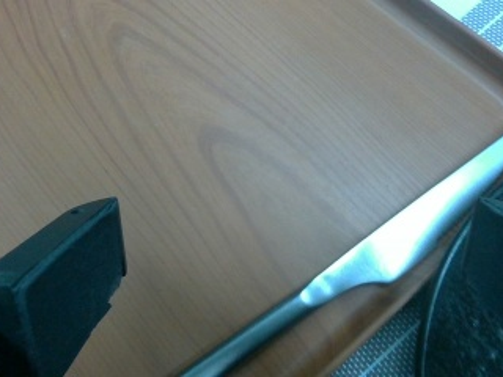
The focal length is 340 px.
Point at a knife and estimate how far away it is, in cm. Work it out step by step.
Pixel: (398, 244)
Opposite edges: (358, 244), (387, 281)
Apparent size = √((387 − 358)² + (281 − 244)²) = 47 px
True size ≈ 1.9 cm
Depth = focal length × true size ÷ apparent size = 340 × 1.9 ÷ 47 = 13.7 cm
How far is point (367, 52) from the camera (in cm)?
17.3
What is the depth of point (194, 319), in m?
0.150
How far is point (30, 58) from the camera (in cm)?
19.8
